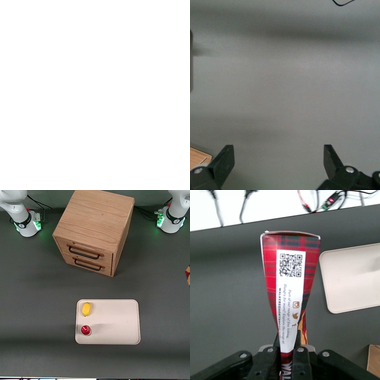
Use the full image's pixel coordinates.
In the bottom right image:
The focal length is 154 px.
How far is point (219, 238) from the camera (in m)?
0.65
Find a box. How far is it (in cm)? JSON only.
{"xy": [290, 281], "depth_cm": 10.2}
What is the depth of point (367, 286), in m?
0.65
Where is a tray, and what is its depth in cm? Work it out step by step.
Position in the image: (357, 277)
Endpoints: (360, 246), (371, 307)
Size in the image = √((371 − 360)² + (307 − 246)²) = 62 px
Actual size ≈ 26.6 cm
Distance = focal length × actual size ÷ size in the image = 154 × 26.6 ÷ 62 = 66.1 cm
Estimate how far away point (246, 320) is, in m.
0.63
